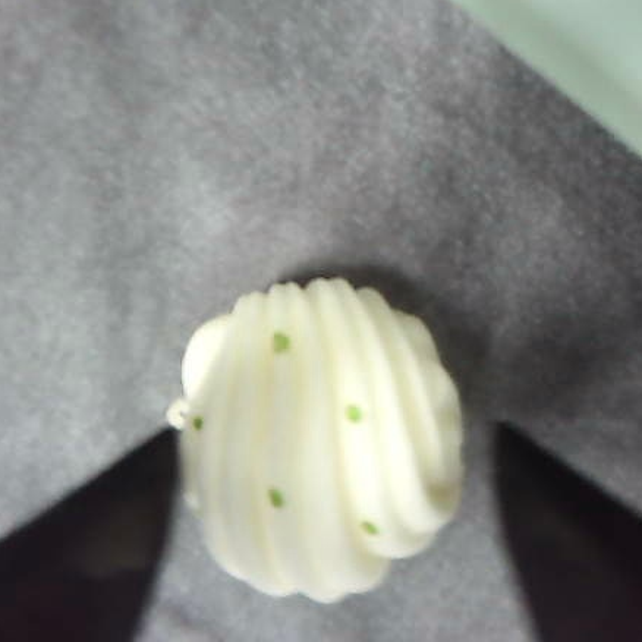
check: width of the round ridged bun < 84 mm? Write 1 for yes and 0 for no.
1
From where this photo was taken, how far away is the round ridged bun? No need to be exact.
104 mm
